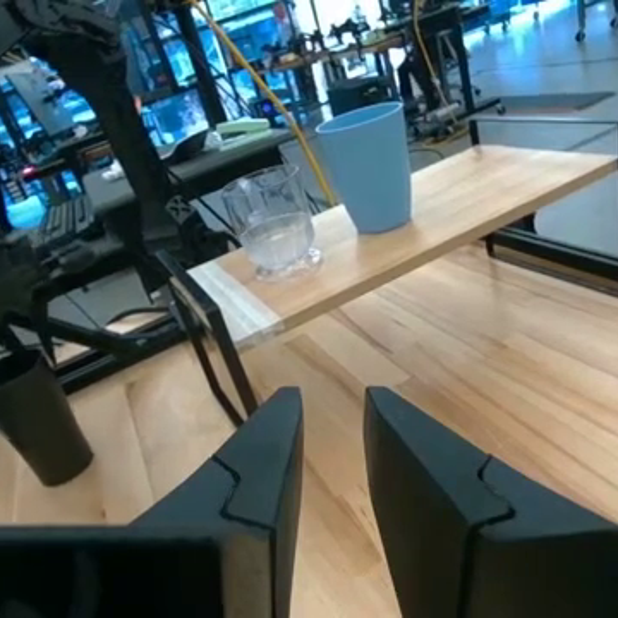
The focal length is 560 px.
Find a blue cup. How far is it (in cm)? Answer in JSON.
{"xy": [363, 138], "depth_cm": 47.5}
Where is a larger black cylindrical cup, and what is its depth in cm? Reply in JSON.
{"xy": [19, 395], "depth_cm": 53.8}
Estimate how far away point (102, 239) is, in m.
1.157
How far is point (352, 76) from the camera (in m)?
4.190
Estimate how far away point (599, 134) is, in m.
3.126
